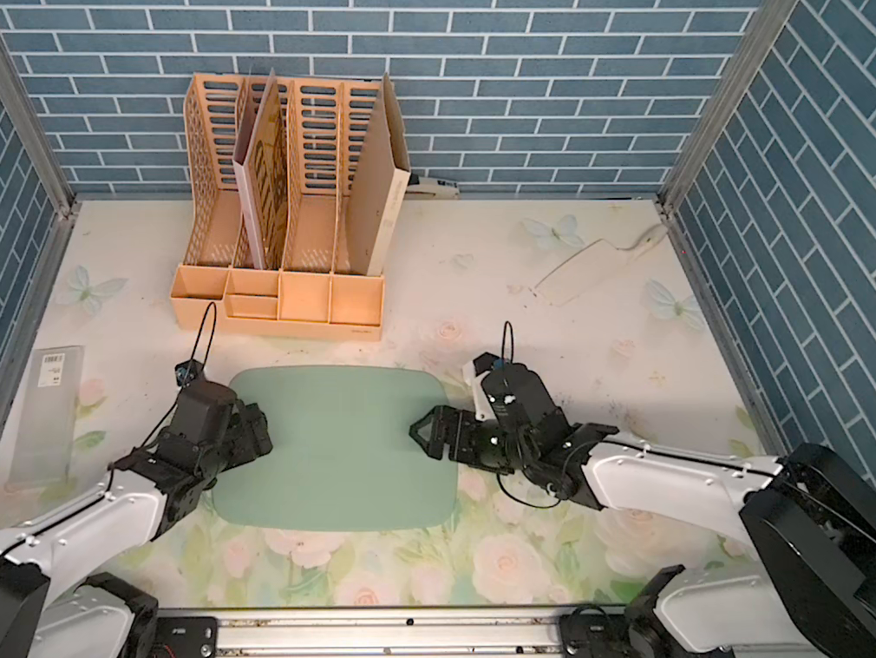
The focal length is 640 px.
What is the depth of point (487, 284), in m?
1.105
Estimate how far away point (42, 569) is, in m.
0.461
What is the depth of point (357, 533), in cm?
84.2
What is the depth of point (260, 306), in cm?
100.9
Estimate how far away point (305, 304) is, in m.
1.049
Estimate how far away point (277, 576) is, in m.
0.812
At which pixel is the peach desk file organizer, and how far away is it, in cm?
(288, 211), 106.1 cm
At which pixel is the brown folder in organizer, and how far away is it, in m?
(263, 206), 0.956 m
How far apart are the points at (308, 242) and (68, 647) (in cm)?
72.6
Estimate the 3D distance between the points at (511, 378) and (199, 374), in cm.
38.7
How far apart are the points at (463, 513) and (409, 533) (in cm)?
7.8
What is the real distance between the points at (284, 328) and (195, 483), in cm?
36.1
